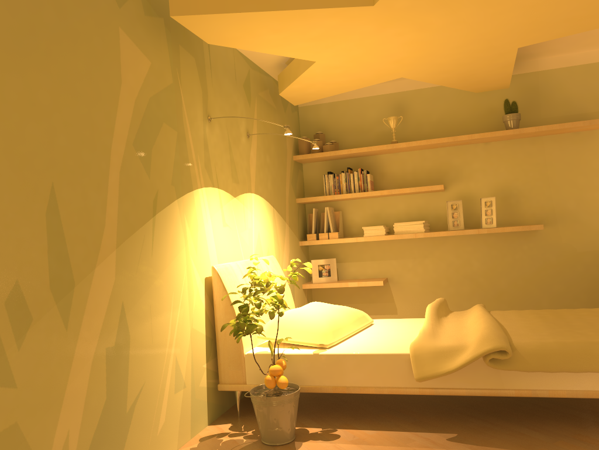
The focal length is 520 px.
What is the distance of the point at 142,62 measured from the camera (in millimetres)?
2568

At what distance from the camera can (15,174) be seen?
1.78m

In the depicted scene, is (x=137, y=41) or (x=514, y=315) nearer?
(x=137, y=41)

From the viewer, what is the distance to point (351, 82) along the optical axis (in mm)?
3918

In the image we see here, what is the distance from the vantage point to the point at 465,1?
264 centimetres

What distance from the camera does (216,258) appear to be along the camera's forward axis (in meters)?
3.18

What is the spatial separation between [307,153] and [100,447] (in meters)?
3.31

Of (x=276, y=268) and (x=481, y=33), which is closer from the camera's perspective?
(x=481, y=33)

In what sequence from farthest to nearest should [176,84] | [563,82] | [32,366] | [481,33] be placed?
[563,82] → [481,33] → [176,84] → [32,366]

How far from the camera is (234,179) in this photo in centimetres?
353

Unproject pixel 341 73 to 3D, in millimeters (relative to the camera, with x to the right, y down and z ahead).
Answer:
(297, -1073, 3681)

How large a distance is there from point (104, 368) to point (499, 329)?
189 cm

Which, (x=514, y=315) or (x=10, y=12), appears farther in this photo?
(x=514, y=315)

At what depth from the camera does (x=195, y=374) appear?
9.30 ft

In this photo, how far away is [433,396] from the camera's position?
314cm

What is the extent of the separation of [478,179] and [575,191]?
2.58 feet

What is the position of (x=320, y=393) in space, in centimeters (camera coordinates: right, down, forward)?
(14, 109, 336)

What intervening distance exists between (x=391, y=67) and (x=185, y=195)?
1748mm

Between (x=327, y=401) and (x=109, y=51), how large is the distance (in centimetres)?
230

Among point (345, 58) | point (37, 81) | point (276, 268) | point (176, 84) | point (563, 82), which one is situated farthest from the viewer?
point (563, 82)

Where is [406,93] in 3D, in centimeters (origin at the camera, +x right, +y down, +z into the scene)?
(100, -122, 483)

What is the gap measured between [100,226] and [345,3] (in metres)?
1.60

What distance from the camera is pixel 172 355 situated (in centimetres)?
263
